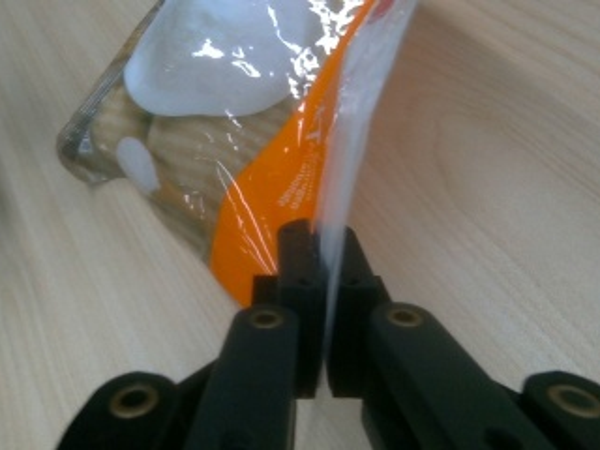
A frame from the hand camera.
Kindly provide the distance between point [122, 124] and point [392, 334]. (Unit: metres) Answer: Roughly 0.13 m in a straight line.
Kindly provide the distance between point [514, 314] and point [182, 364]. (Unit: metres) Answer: Roughly 0.11 m in a straight line.
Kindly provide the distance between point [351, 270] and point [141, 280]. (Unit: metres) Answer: Roughly 0.11 m in a straight line.
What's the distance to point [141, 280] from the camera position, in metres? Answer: I'd estimate 0.17 m.
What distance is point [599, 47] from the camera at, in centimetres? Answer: Roughly 14 cm.
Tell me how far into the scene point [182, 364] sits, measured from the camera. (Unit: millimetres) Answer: It's roughly 147 mm from the lens.
